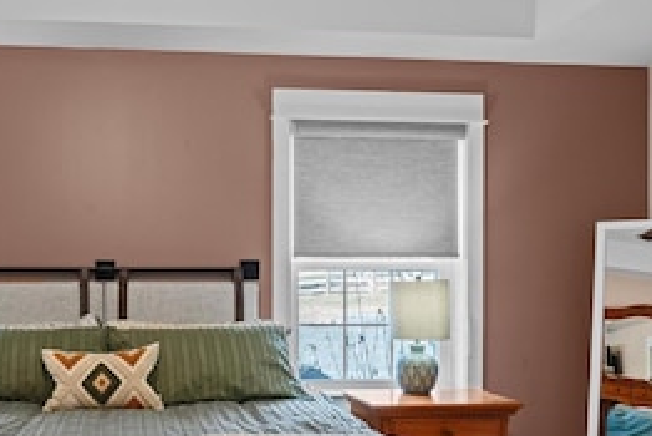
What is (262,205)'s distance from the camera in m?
4.54

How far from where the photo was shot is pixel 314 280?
15.4ft

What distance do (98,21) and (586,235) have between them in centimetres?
290

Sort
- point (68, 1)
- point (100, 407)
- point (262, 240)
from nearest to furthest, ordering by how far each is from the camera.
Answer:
1. point (100, 407)
2. point (68, 1)
3. point (262, 240)

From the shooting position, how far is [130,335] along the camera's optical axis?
3.52 m

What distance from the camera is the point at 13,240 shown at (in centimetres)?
416

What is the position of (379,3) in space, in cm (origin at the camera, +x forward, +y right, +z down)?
(429, 23, -101)

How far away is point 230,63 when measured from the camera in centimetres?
453

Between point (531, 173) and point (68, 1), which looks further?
point (531, 173)

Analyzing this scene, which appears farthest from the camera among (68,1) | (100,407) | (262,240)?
(262,240)

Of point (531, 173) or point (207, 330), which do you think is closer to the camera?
point (207, 330)

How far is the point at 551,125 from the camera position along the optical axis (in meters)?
5.05

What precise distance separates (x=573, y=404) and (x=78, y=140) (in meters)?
3.05

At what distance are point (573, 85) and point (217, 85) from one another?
1983 millimetres

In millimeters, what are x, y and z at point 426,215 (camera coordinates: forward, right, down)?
(4811, 514, -5)

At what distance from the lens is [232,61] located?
4.53m

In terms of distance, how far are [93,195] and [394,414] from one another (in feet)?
6.00

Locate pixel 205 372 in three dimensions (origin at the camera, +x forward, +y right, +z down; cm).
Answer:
(338, -49, 62)

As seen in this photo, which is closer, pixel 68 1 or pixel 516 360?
pixel 68 1

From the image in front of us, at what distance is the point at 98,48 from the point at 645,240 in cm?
294

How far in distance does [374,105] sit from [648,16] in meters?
1.29

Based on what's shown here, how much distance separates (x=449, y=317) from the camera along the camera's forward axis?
14.6ft

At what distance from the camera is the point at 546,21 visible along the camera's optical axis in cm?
446
